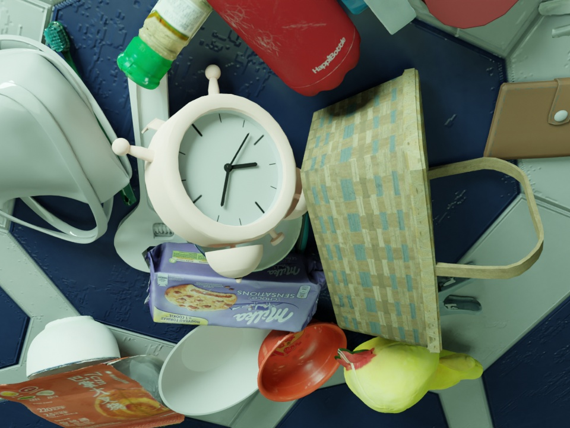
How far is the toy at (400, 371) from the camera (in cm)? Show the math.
Edge pixels: (338, 348), (480, 376)
Actual size: about 18.7 cm
Apparent size = sqrt((480 - 338)^2 + (376 - 348)^2) = 145 px
Focal length: about 540 px
Distance from the camera = focal length * actual size / apparent size = 540 * 18.7 / 145 = 69.6 cm
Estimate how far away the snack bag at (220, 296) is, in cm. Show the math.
Edge pixels: (149, 281), (320, 293)
Actual size: about 19.3 cm
Apparent size = sqrt((320 - 149)^2 + (293 - 281)^2) = 171 px
Distance from the camera = focal length * actual size / apparent size = 540 * 19.3 / 171 = 60.9 cm
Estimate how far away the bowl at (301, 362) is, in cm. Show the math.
Edge pixels: (259, 348), (346, 348)
Actual size: about 11.1 cm
Apparent size = 346 - 259 = 87 px
Distance from the camera = focal length * actual size / apparent size = 540 * 11.1 / 87 = 68.9 cm
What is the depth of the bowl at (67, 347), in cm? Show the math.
Edge pixels: (26, 361), (116, 341)
Actual size: about 11.8 cm
Apparent size = sqrt((116 - 26)^2 + (361 - 341)^2) = 92 px
Distance from the camera = focal length * actual size / apparent size = 540 * 11.8 / 92 = 69.3 cm
